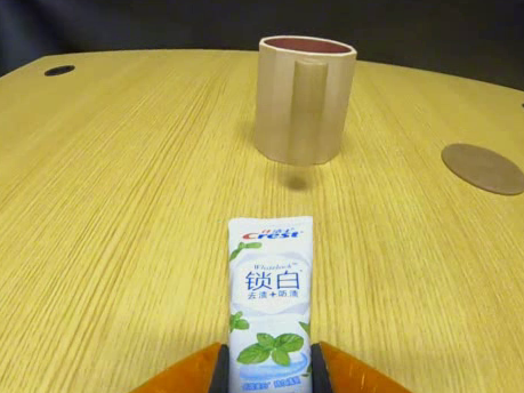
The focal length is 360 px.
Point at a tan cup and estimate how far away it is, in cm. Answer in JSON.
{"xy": [303, 98], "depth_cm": 22.7}
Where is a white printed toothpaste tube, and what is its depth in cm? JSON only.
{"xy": [268, 321], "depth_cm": 12.9}
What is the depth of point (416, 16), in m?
0.496
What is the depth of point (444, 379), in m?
0.131
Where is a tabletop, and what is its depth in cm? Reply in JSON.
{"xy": [37, 241], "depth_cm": 18.1}
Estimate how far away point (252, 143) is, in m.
0.291
